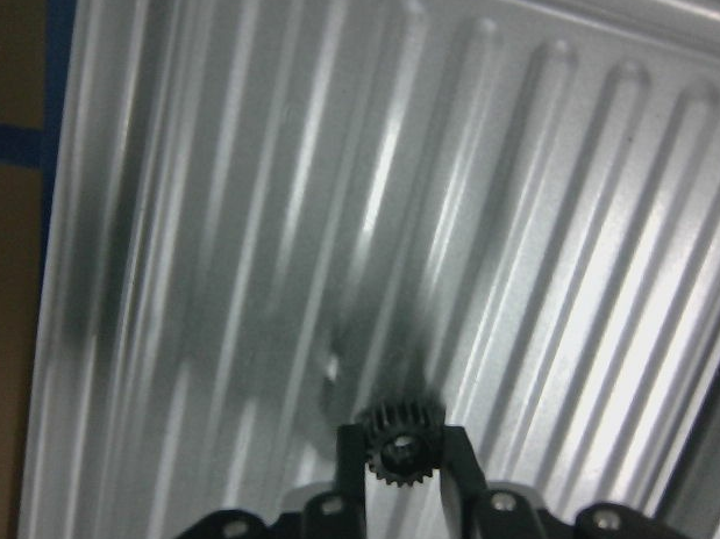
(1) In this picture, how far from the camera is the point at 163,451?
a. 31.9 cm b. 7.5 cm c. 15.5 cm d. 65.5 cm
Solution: c
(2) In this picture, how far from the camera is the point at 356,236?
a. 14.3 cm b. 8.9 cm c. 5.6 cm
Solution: a
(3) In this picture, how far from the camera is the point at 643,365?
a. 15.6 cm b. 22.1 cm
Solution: a
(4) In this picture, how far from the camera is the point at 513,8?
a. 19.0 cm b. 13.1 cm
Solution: b
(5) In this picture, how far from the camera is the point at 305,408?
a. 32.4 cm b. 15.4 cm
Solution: b
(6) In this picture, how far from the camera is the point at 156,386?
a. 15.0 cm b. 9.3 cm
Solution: a
